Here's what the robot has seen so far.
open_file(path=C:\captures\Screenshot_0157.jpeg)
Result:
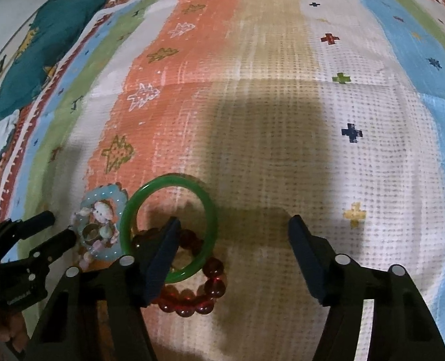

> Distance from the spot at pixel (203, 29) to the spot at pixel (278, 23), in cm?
9.6
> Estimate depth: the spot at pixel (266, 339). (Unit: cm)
9.6
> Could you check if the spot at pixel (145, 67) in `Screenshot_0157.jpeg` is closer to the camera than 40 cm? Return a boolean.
true
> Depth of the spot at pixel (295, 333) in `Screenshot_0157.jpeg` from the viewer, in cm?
9.2
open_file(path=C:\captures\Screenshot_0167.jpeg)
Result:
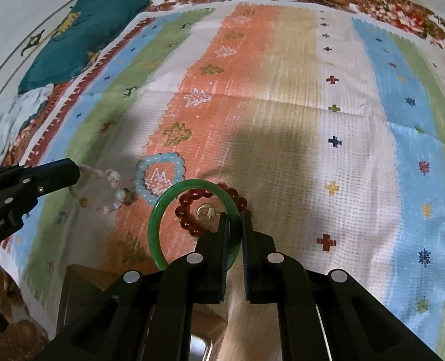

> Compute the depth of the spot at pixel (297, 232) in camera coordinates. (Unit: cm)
18.0
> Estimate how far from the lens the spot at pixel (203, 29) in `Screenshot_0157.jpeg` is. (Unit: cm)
20.9
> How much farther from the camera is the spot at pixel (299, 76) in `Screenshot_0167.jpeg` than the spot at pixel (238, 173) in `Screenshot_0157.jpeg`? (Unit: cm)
12.7
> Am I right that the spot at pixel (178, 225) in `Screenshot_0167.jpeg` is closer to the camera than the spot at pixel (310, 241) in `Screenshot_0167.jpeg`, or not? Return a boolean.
false
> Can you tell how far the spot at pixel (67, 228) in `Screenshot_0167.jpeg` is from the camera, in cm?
22.3
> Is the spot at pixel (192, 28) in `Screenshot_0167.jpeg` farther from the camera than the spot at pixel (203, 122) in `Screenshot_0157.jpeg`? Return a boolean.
true
